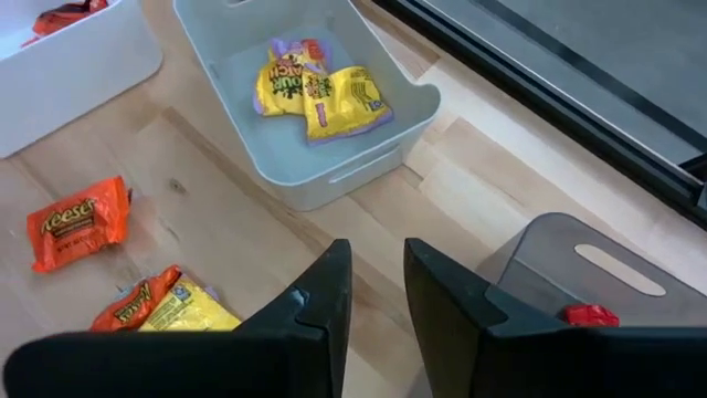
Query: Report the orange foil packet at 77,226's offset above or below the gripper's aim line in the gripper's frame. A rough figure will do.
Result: The gripper's vertical error to the orange foil packet at 77,226, expressed in its own frame, is 6 cm down.
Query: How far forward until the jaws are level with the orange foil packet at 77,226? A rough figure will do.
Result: Around 15 cm to go.
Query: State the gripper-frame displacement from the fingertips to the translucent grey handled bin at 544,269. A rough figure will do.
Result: Travel 14 cm to the right, 10 cm down and 15 cm forward.
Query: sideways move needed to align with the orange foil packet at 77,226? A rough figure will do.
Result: 22 cm to the left or so.
